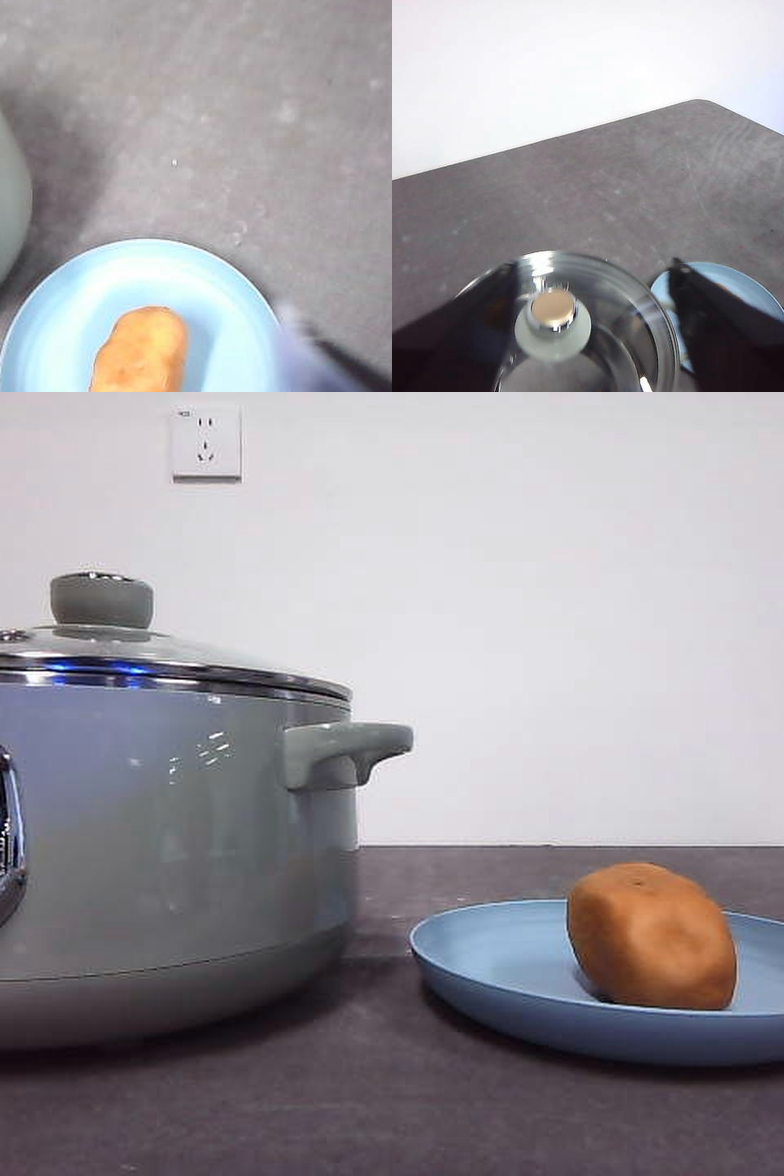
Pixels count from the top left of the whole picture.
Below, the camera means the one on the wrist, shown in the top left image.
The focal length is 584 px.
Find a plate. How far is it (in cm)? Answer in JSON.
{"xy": [55, 391], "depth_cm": 41.8}
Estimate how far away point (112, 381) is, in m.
0.364
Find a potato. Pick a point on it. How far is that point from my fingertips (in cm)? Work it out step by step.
Where the fingertips would meet: pixel (128, 332), depth ≈ 13.4 cm
Potato: pixel (137, 376), depth ≈ 36.2 cm
Forward = object depth - fingertip depth = 36.2 - 13.4 = 22.8 cm
Right of the fingertips ≈ 0.5 cm
Down from the fingertips ≈ 7.2 cm
Distance = sqrt(forward^2 + right^2 + down^2) = sqrt(22.8^2 + 0.5^2 + 7.2^2) = 23.9 cm
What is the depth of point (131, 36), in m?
0.613
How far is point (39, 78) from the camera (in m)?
0.596
